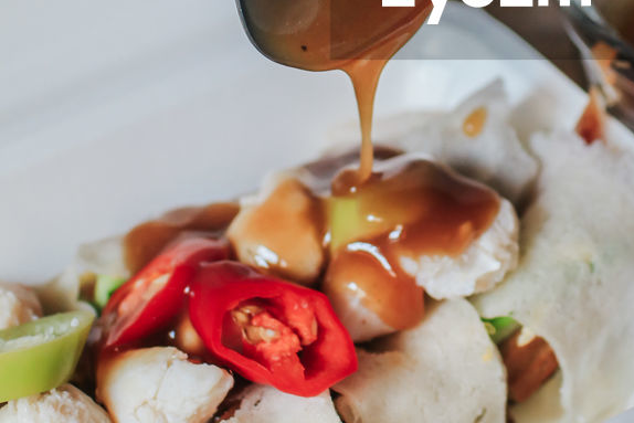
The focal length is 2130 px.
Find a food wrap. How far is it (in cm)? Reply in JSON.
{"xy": [590, 283], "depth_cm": 35.4}
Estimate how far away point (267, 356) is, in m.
0.325
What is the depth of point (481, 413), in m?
0.340
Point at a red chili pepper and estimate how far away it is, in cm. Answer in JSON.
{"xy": [268, 329], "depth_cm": 32.5}
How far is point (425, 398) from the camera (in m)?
0.334
